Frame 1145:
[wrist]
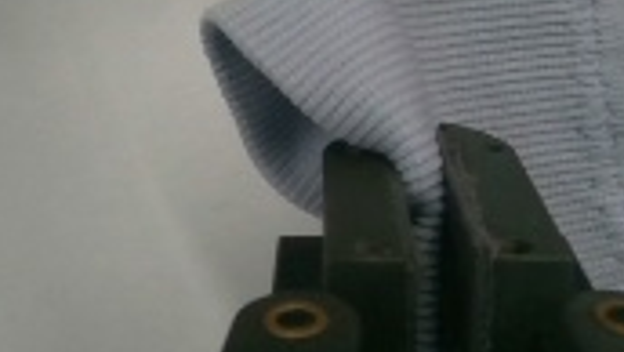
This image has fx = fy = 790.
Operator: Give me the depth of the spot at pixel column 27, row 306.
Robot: 0.169 meters.
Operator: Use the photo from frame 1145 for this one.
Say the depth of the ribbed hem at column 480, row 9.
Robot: 0.117 meters.
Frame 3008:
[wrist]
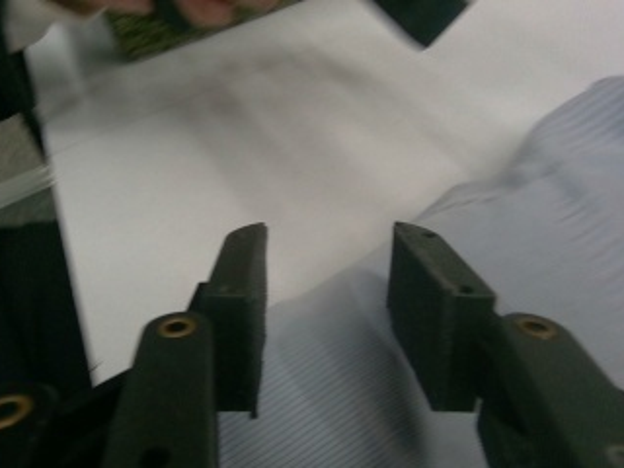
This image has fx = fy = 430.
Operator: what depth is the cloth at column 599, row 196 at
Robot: 0.191 meters.
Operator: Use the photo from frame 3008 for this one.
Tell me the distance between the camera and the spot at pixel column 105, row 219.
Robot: 0.223 meters.
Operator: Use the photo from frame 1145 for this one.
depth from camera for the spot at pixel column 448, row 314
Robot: 0.088 meters.
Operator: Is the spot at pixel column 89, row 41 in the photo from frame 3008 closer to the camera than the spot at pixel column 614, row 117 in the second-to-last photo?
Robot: No.
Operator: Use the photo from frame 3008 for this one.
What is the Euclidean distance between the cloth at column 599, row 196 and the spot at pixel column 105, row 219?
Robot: 0.239 meters.
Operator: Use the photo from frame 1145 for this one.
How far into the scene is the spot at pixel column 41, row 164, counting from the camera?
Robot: 0.186 meters.
